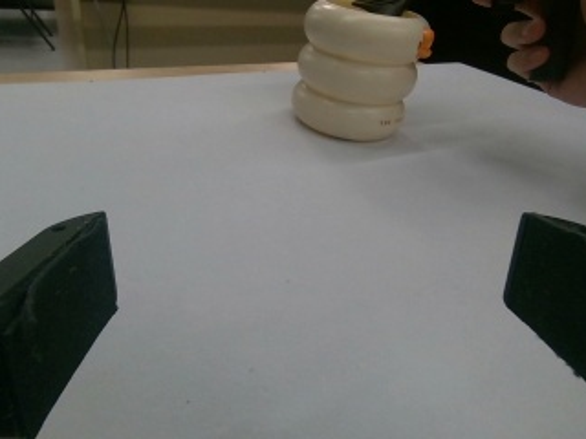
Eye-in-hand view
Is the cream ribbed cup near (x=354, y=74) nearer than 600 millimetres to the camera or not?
Yes
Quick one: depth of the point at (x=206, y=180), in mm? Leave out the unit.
258
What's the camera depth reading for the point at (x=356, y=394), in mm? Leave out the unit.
152
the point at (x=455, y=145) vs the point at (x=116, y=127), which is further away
point at (x=455, y=145)
